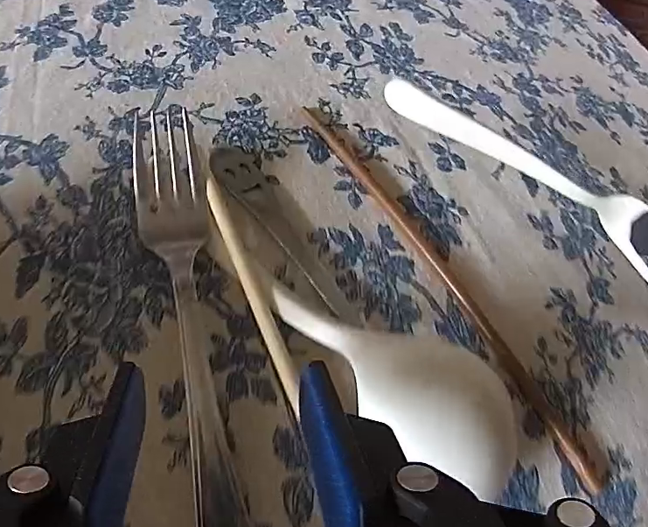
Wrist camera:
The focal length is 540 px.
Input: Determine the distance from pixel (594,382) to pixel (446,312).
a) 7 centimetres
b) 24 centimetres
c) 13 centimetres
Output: a
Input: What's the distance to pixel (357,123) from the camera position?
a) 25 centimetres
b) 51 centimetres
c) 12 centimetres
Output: a
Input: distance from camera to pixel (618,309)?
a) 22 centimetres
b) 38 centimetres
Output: a
